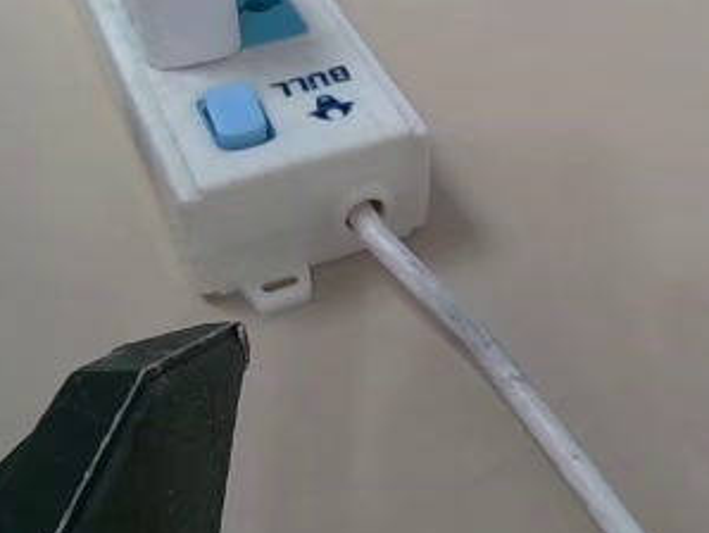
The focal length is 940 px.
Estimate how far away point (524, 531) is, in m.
0.172
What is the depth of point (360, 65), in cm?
20.6
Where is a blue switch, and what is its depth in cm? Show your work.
Position in the image: (236, 117)
Edges: (207, 128), (263, 103)
Apparent size = sqrt((263 - 207)**2 + (128 - 103)**2) = 61 px
Real size ~ 1.3 cm
Distance = focal length * real size / apparent size = 940 * 1.3 / 61 = 20.0 cm
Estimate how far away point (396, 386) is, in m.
0.195
